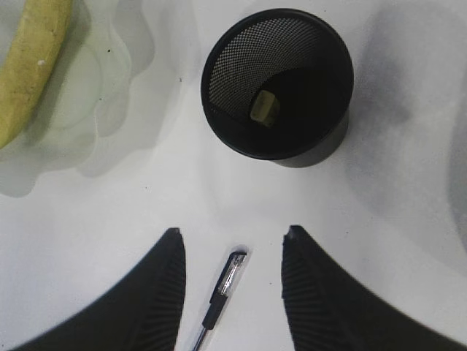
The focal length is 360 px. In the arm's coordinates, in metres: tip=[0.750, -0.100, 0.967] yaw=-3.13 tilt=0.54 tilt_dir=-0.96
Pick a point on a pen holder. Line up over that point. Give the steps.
Pen holder: at (278, 82)
Where the gripper would land: (297, 196)
Gap right in the image ≈ -0.014 m
Gap up in the image ≈ 0.092 m
Image right, in the arm's axes = (cos(yaw), sin(yaw)) = (cos(-3.13), sin(-3.13)) = (-1.000, -0.012)
Image up, in the arm's axes = (-sin(yaw), cos(yaw)) = (0.012, -1.000)
Move = gap right × image right + gap up × image up = -0.014 × (-1.000, -0.012) + 0.092 × (0.012, -1.000) = (0.015, -0.092) m
Target = tip + move = (0.750, -0.100) + (0.015, -0.092) = (0.765, -0.192) m
Length of the move = √(0.015² + (-0.092)²) = 0.093 m
Already lined up (within 0.02 m)? 0.093 ≥ 0.02, so no
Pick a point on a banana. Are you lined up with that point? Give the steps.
Banana: at (26, 69)
Where the gripper would land: (297, 196)
Gap right in the image ≈ -0.245 m
Gap up in the image ≈ 0.117 m
Image right, in the arm's axes = (cos(yaw), sin(yaw)) = (cos(-3.13), sin(-3.13)) = (-1.000, -0.012)
Image up, in the arm's axes = (-sin(yaw), cos(yaw)) = (0.012, -1.000)
Move = gap right × image right + gap up × image up = -0.245 × (-1.000, -0.012) + 0.117 × (0.012, -1.000) = (0.246, -0.114) m
Target = tip + move = (0.750, -0.100) + (0.246, -0.114) = (0.996, -0.214) m
Length of the move = √(0.246² + (-0.114)²) = 0.271 m
Lined up (within 0.02 m)? 0.271 ≥ 0.02, so no
